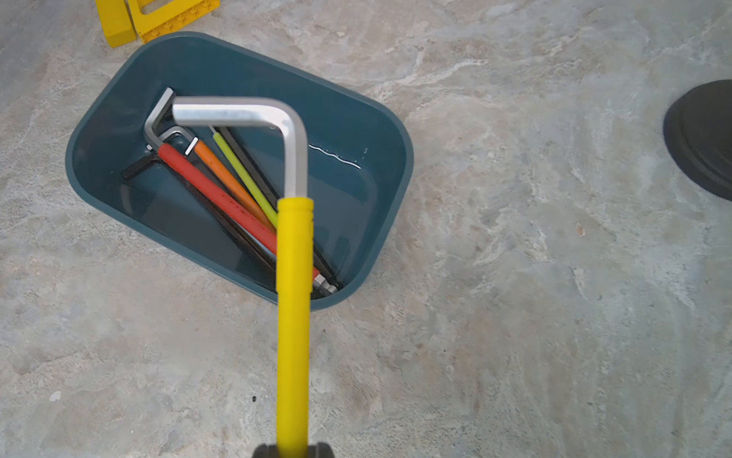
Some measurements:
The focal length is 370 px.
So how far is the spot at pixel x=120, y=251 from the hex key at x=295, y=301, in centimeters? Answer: 28.8
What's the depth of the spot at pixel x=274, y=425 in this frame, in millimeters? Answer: 259
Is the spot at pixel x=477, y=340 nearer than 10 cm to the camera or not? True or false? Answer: False
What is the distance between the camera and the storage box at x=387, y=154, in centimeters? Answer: 31.2
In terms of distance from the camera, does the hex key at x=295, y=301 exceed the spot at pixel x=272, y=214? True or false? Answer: False
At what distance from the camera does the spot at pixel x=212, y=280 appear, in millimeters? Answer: 291
